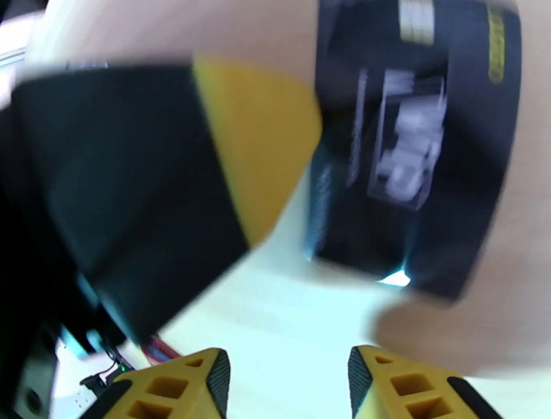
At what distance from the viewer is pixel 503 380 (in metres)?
0.07

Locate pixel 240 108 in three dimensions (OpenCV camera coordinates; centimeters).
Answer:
(-0.7, -1.7, 4.4)

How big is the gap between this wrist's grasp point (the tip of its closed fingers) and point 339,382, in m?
0.04

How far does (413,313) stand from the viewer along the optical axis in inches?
3.18

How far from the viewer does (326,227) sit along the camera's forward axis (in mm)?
87

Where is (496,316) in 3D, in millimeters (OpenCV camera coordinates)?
(63, 30, 64)

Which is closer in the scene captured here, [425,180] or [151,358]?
[425,180]

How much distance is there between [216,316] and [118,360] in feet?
1.70

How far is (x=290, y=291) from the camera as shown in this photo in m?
0.11

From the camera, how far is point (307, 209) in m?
0.09

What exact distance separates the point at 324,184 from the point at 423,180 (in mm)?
28

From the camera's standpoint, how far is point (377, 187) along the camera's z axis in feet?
0.24

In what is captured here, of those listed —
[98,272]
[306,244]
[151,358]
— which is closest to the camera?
[98,272]

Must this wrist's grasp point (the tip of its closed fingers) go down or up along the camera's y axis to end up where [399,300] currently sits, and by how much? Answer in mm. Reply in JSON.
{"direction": "up", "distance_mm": 23}

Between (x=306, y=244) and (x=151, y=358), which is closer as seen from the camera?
(x=306, y=244)

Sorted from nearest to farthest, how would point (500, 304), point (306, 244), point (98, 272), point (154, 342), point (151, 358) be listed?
1. point (98, 272)
2. point (500, 304)
3. point (306, 244)
4. point (151, 358)
5. point (154, 342)

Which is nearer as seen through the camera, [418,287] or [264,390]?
[418,287]

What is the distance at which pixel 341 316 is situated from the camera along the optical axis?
9.8 cm

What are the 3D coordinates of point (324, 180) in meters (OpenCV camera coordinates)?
(0.011, -0.010, 0.082)

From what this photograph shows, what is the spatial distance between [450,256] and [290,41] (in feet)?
0.24

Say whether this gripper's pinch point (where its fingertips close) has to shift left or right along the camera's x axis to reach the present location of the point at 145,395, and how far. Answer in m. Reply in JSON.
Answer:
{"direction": "left", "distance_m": 0.038}

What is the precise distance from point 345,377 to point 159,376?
7.9 centimetres

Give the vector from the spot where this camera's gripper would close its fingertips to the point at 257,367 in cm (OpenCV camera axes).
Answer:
(-1.8, 3.6, 5.7)

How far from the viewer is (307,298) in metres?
0.10

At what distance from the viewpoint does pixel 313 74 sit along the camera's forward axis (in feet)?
0.23

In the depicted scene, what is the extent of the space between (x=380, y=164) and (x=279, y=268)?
54mm
